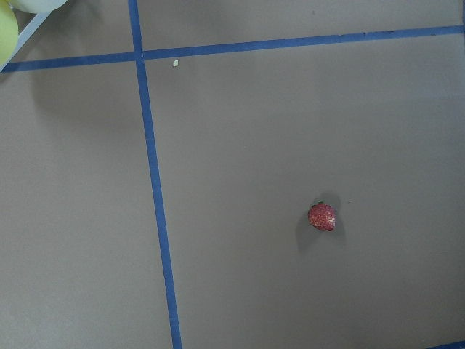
Prompt: The small red strawberry — how wide is it in reality? Give it in inches.
Response: 1.1

Prompt: Kindly provide the distance between the small red strawberry seen at (322, 214) and the yellow cup seen at (9, 23). Give it in inches.
Response: 13.6

